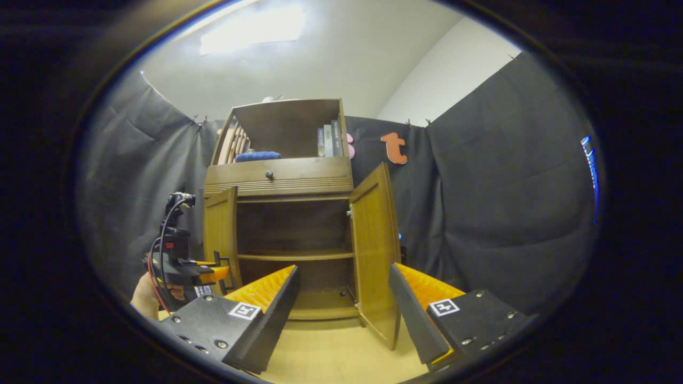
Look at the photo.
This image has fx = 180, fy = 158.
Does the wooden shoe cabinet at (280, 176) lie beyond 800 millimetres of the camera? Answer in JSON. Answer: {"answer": false}
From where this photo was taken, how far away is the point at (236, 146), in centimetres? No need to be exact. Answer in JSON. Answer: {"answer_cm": 75}
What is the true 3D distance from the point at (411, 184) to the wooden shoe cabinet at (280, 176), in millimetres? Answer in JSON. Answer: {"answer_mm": 841}
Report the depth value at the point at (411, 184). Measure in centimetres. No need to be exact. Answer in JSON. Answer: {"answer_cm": 106}
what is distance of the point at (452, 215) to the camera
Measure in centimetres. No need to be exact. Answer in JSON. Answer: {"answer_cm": 94}
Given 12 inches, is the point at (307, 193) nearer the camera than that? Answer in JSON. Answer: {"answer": false}
